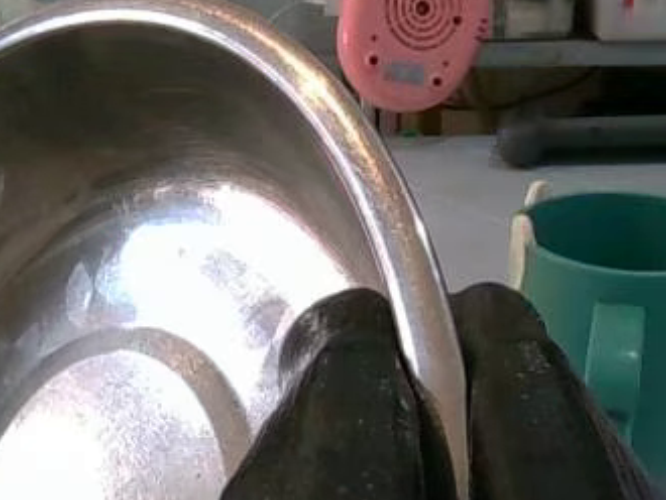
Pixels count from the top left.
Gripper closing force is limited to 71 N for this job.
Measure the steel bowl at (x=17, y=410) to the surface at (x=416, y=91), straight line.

58.3 cm

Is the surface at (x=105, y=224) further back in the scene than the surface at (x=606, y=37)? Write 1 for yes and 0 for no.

0

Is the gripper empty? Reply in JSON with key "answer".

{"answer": "no"}

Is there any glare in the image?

Yes, bright light is glaring off the shiny metal surface.

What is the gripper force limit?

71 N

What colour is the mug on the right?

The mug is green.

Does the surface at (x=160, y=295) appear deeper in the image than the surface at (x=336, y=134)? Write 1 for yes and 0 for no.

1

